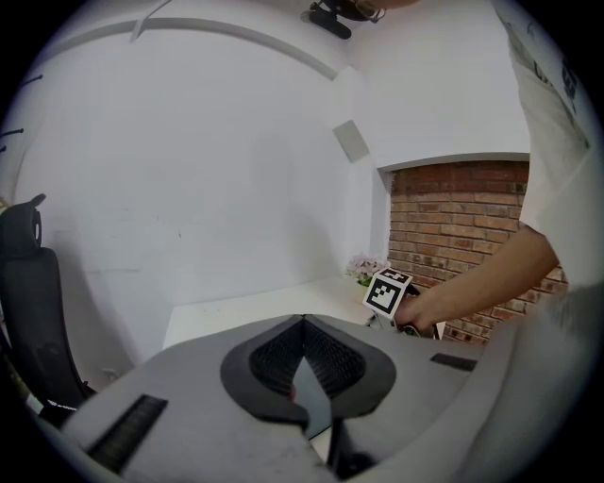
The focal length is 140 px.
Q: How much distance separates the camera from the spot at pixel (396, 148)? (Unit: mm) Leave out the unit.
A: 634
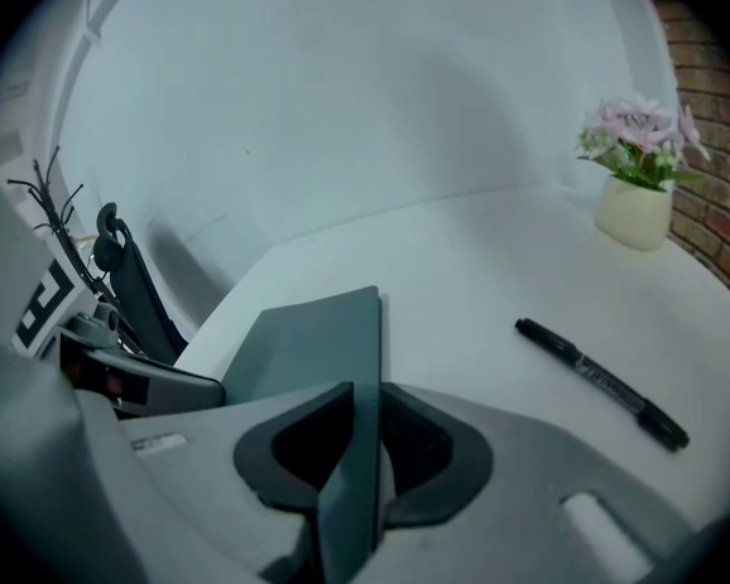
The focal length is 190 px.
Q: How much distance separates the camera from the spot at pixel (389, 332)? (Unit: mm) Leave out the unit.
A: 161
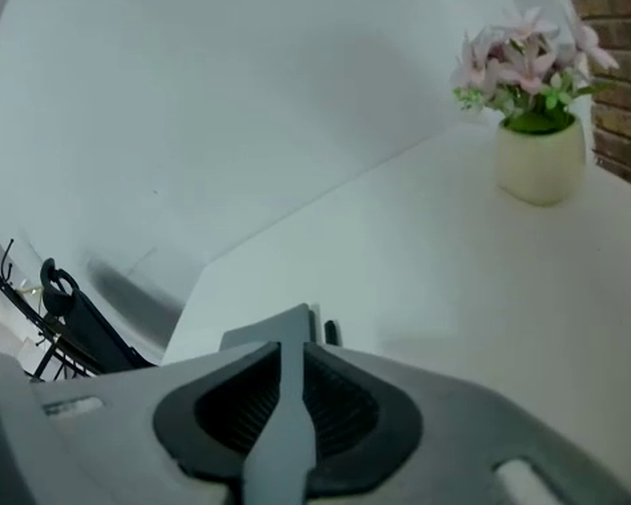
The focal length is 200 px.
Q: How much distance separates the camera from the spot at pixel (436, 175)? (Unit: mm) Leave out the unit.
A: 314
